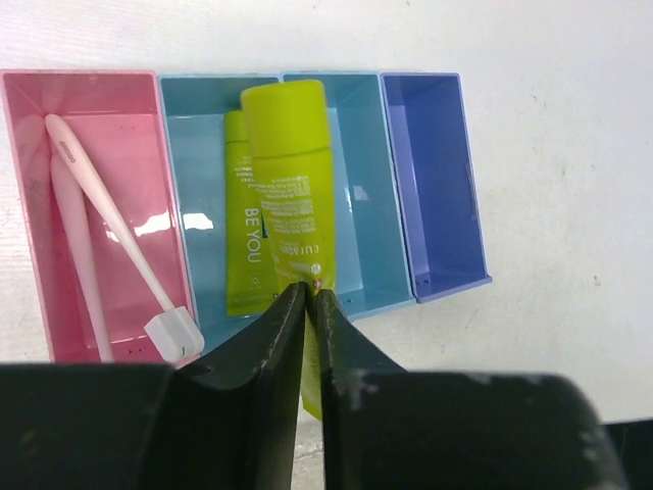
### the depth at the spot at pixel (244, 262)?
0.295 m

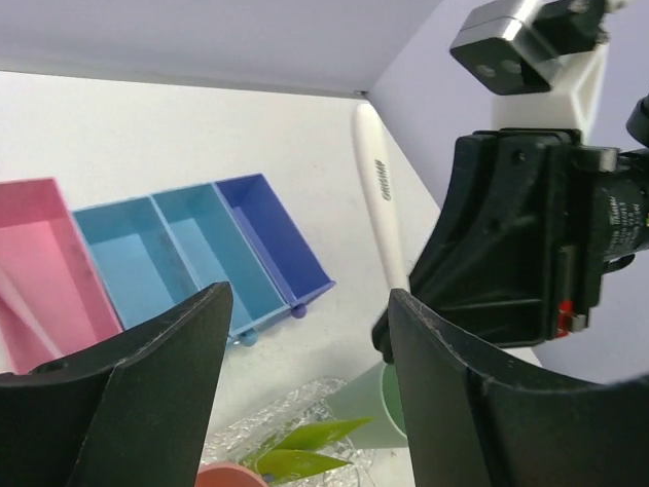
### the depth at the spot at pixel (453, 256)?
0.196 m

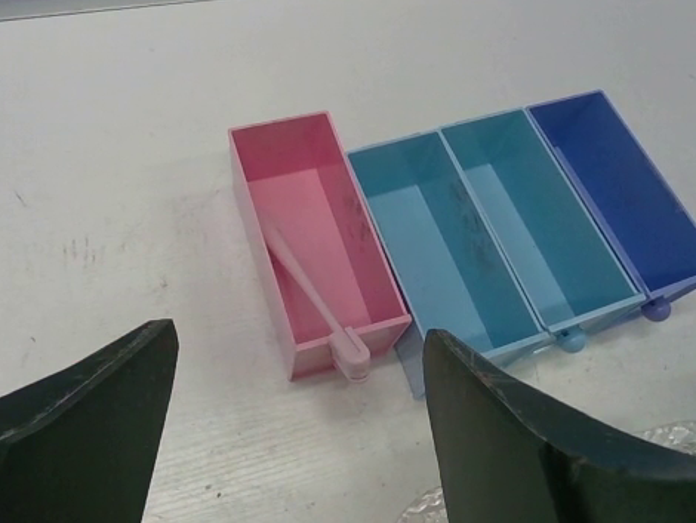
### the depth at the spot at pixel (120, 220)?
0.437 m

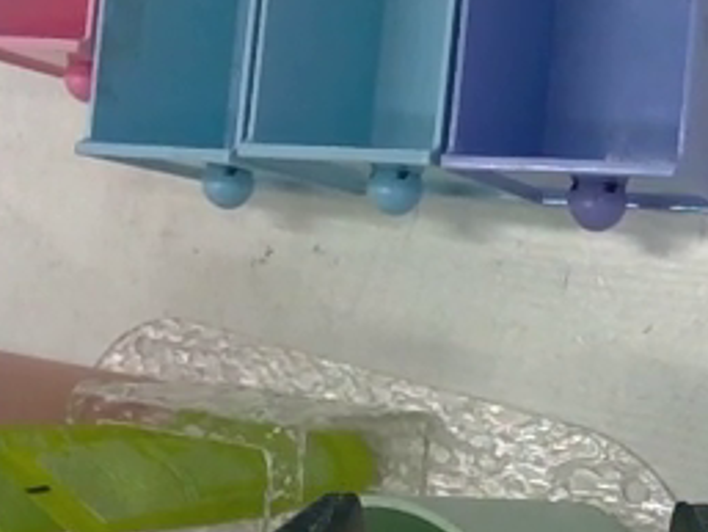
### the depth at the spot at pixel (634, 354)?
0.372 m

